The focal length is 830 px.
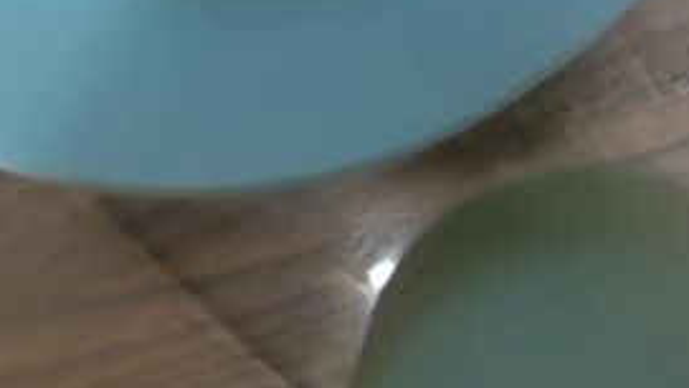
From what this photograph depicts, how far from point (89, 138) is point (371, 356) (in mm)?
78

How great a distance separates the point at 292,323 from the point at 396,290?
24mm

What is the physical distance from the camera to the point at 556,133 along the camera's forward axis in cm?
15.5

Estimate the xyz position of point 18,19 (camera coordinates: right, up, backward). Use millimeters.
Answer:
(-50, 27, -123)

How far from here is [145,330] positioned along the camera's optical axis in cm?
17.7

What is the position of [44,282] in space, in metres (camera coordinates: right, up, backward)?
(-0.063, -0.019, -0.172)

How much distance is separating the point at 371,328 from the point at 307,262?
0.02 metres

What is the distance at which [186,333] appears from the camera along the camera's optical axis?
0.18 meters

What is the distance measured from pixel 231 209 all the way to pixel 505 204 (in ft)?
0.18

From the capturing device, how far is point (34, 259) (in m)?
0.17

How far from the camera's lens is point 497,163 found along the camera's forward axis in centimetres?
15.8

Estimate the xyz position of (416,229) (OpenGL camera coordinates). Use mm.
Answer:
(14, -7, -164)

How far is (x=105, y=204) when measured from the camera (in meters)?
0.16

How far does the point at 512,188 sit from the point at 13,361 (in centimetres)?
11.4

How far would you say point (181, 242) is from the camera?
0.549ft

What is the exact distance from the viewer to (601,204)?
0.16 m

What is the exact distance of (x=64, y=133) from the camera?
114 millimetres
